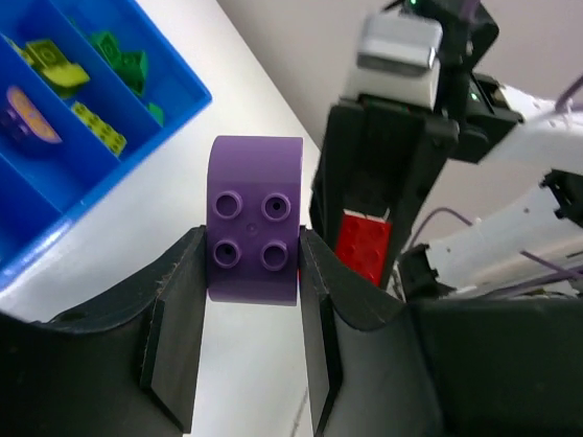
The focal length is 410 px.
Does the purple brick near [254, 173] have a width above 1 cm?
yes

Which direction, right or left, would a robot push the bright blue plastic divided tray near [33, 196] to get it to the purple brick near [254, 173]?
right

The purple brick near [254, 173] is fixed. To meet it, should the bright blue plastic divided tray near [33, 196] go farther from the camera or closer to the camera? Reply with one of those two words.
closer

